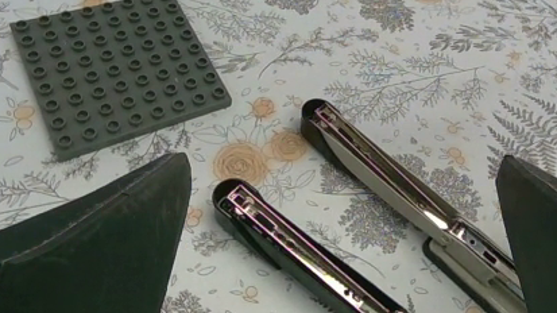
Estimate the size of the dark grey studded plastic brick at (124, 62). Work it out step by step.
True span ≈ 12.5 cm
Edge pixels: (35, 93), (198, 38)
Apparent span = √((198 − 35)² + (93 − 38)²) = 172 px
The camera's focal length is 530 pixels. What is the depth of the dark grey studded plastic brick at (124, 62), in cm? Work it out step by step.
Distance from the camera = focal length × true span / apparent span = 530 × 12.5 / 172 = 38.5 cm
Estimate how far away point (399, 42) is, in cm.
50.7
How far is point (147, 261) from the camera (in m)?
0.12
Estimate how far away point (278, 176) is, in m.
0.39
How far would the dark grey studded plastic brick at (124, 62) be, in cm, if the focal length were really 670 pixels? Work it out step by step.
Distance from the camera = focal length × true span / apparent span = 670 × 12.5 / 172 = 48.7 cm
